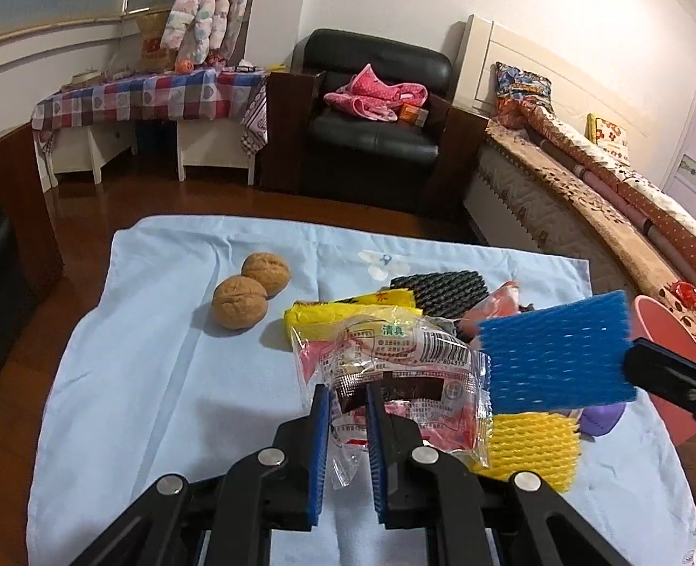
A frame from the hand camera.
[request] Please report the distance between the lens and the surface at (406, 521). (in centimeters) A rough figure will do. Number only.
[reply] 6
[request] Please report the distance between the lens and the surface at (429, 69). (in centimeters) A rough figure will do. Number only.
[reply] 150
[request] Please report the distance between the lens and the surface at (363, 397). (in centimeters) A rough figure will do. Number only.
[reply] 12
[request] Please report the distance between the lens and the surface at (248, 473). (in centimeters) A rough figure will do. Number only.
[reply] 7
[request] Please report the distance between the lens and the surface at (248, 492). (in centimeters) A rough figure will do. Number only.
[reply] 6
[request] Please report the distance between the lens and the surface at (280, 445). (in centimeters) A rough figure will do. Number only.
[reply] 8
